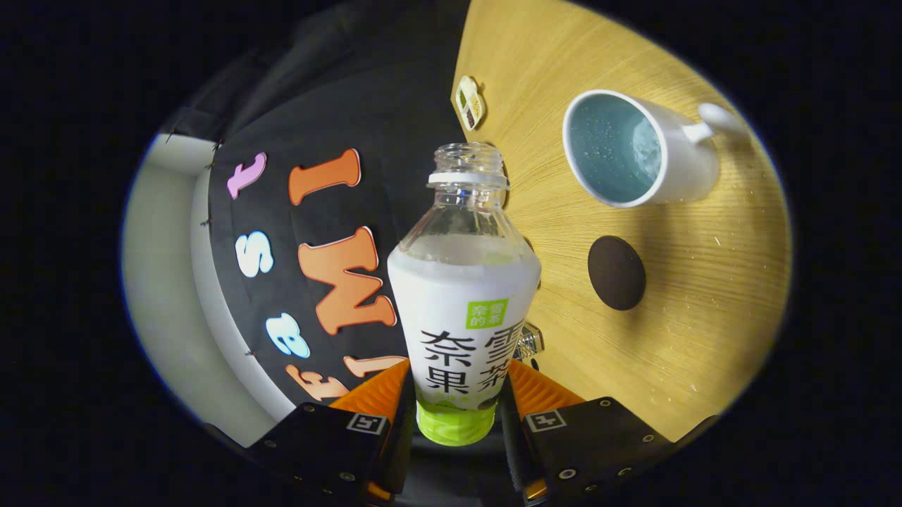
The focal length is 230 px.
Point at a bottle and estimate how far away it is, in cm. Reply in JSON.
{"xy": [465, 268], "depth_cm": 6.9}
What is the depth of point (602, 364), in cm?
26.6
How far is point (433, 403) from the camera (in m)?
0.101
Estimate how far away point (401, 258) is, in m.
0.078
